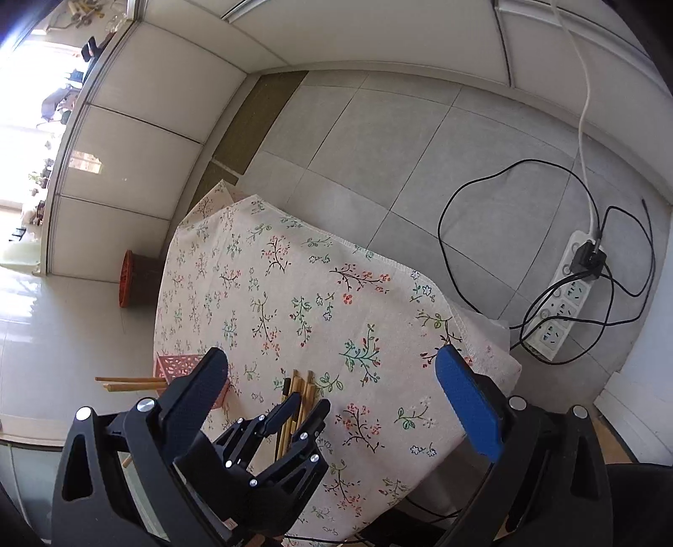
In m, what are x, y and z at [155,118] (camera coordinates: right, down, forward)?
(-0.740, -0.670, 0.742)

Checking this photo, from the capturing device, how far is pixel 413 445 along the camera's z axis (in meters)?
0.188

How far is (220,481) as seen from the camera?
0.372 ft

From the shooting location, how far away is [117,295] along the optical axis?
0.943 m

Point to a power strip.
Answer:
(567, 303)

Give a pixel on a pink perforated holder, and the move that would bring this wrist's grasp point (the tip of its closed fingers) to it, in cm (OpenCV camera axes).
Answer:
(176, 366), offset (-22.8, 9.2, 18.4)

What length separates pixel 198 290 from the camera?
1.428 feet

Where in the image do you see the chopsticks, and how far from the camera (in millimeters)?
(301, 381), 268 millimeters

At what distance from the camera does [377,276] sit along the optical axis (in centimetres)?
25.5

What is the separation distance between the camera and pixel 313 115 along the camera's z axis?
692 mm

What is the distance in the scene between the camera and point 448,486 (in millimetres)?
360

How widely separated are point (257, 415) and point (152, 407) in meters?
0.294

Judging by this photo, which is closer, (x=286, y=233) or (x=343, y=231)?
(x=286, y=233)

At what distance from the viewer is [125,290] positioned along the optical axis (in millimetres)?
808

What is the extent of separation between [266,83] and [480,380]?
1.273 metres

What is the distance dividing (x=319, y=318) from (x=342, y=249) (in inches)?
3.18

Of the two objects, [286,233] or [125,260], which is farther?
[125,260]

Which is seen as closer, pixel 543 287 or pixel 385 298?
pixel 385 298

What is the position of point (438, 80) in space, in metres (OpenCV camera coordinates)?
(0.260, -0.482, 0.458)

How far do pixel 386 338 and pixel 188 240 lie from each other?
17.70 inches
